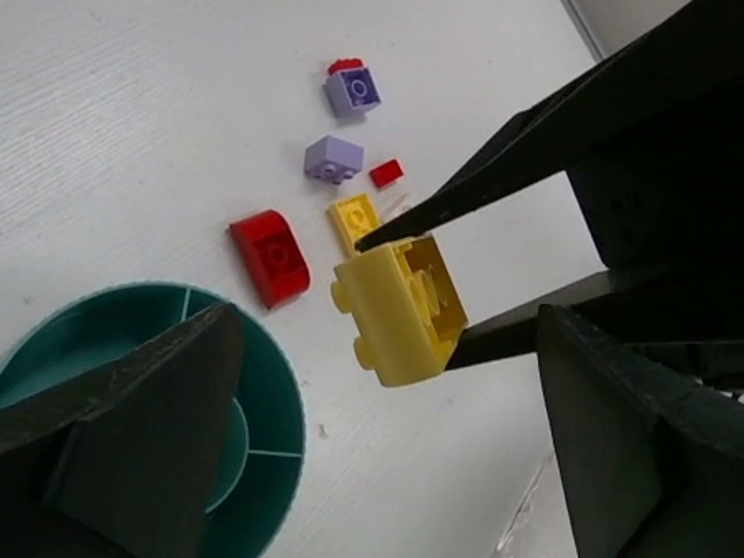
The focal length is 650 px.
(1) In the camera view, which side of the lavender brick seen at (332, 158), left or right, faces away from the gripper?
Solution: left
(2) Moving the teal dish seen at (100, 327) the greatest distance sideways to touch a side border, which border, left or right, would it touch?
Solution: right
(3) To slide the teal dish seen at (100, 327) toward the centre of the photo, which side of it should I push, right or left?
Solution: left
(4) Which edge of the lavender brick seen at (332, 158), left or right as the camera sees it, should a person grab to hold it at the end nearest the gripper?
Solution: right
